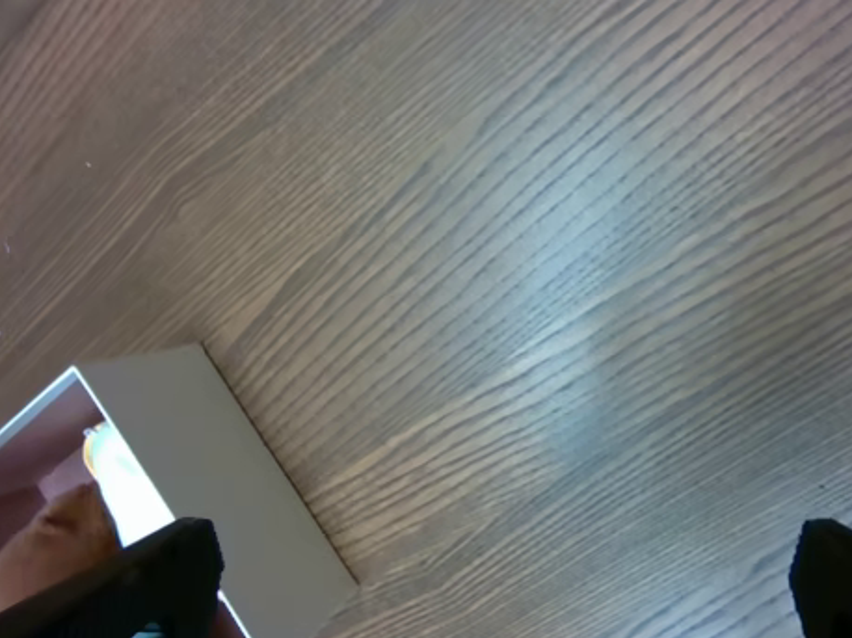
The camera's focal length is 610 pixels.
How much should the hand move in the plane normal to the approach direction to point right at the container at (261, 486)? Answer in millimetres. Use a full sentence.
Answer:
To line the gripper up with the container at (261, 486) in its own frame, it should move 145 millimetres to the left and 166 millimetres down.
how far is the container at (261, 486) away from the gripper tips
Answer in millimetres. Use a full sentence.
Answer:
Measured from the fingertips, the container at (261, 486) is 312 millimetres away.
